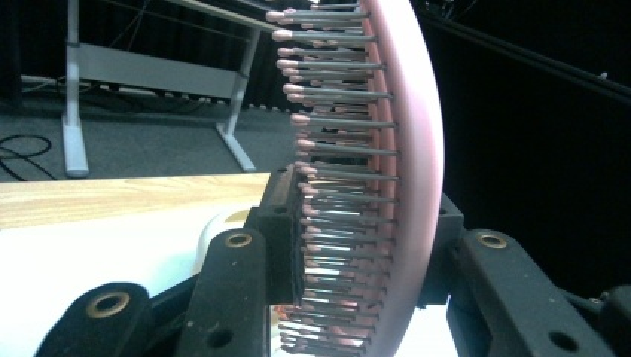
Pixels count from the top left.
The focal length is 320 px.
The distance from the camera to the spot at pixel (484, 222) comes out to 117.9 cm.
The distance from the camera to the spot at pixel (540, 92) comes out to 101.8 cm.
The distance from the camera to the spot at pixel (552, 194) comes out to 101.6 cm.
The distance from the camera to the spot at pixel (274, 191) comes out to 9.3 cm.
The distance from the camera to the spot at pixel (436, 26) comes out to 126.0 cm.
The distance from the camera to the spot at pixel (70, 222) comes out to 32.0 cm.
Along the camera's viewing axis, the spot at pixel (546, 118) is 101.0 cm out.
